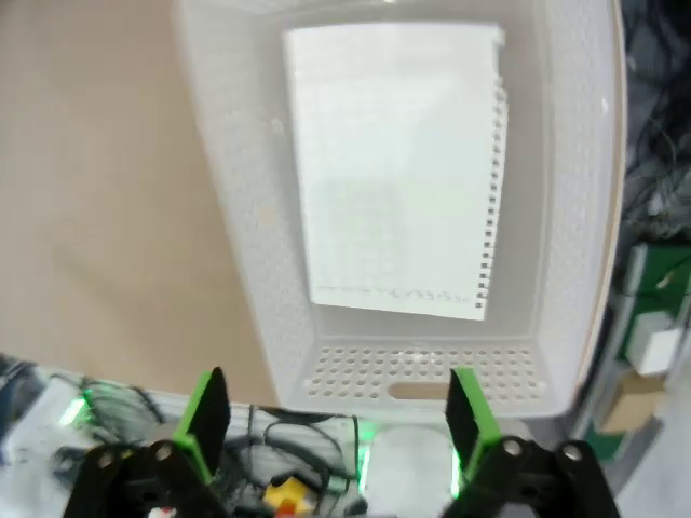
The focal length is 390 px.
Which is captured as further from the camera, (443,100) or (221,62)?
(443,100)

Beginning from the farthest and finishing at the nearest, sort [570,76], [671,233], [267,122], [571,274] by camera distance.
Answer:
[671,233], [267,122], [571,274], [570,76]

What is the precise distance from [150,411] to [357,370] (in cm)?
60.3

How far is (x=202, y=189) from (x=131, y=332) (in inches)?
8.42

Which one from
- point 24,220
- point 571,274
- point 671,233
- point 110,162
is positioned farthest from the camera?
point 671,233

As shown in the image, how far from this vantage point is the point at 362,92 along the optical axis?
0.24 meters

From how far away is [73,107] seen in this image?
279 mm

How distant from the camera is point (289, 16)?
218mm

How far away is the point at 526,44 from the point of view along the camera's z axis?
0.20 metres

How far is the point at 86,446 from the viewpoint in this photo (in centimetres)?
73.2

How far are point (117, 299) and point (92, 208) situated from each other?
105mm

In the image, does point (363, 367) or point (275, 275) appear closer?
point (275, 275)

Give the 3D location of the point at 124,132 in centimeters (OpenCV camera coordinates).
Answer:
(-18.7, -11.5, 28.3)

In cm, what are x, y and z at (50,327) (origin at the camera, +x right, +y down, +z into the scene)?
(-41.7, 8.4, 44.0)

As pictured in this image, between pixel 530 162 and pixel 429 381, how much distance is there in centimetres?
17.6

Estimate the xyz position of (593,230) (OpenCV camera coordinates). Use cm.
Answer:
(13.5, -2.0, 18.4)

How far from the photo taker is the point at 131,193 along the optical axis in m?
0.31

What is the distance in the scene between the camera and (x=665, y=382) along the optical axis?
40.01 inches

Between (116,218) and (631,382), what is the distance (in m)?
1.43

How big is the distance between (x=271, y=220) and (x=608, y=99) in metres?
0.22

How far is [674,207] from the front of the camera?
0.92 meters

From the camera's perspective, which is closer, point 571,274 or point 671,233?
point 571,274

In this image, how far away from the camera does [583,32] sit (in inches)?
5.86
